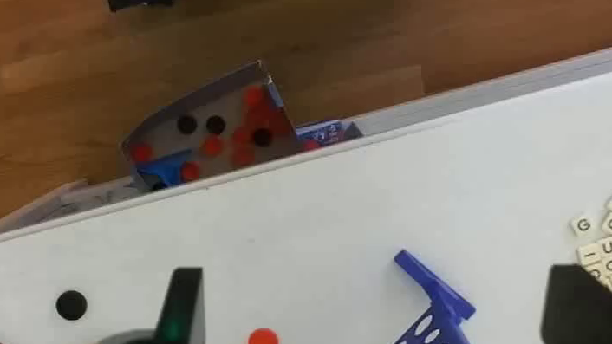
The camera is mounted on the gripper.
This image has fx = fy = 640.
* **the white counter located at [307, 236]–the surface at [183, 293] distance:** 50.6 centimeters.
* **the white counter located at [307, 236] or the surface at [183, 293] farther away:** The white counter located at [307, 236].
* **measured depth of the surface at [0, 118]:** 126.8 centimeters.
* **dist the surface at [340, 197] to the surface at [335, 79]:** 62.9 centimeters.
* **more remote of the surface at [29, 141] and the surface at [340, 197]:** The surface at [29, 141].
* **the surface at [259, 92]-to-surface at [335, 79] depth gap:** 23.5 centimeters.
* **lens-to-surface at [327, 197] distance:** 63.5 centimeters.
